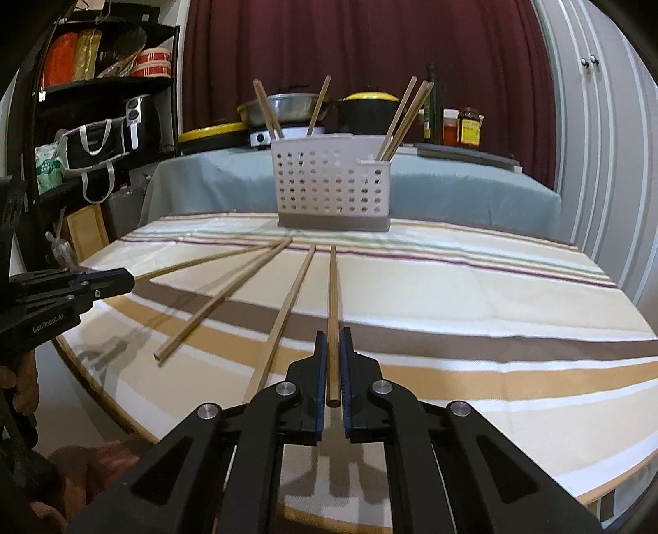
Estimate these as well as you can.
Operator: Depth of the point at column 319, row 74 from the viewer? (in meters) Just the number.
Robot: 0.877
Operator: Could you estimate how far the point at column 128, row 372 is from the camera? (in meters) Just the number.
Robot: 0.140
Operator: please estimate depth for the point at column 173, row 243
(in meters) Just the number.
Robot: 0.382
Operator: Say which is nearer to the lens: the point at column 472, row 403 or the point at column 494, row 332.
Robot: point at column 472, row 403
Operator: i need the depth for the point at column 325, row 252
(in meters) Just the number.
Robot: 0.318
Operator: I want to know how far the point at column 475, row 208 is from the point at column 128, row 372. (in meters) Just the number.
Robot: 0.656
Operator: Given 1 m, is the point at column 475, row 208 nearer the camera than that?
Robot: Yes
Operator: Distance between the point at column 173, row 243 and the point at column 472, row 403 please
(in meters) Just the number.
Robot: 0.471
